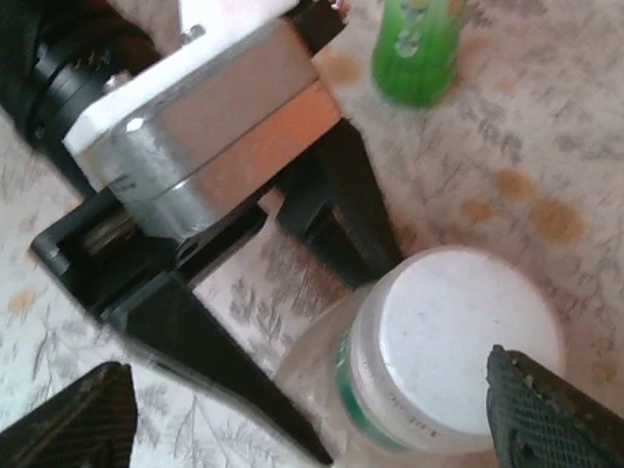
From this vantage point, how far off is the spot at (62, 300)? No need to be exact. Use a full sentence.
The camera sees the spot at (62, 300) at a depth of 14 inches.
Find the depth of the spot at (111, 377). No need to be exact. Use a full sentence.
The distance between the camera and the spot at (111, 377) comes out to 3 inches.
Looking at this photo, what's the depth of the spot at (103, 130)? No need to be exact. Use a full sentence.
Looking through the camera, the spot at (103, 130) is about 4 inches away.
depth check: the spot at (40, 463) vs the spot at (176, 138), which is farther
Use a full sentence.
Out of the spot at (40, 463) and the spot at (176, 138), the one further from the camera is the spot at (176, 138).
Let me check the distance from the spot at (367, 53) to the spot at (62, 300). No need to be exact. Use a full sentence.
The Euclidean distance from the spot at (367, 53) to the spot at (62, 300) measures 13 inches.
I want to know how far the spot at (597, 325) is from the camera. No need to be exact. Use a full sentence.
From where the picture was taken, the spot at (597, 325) is about 13 inches away.
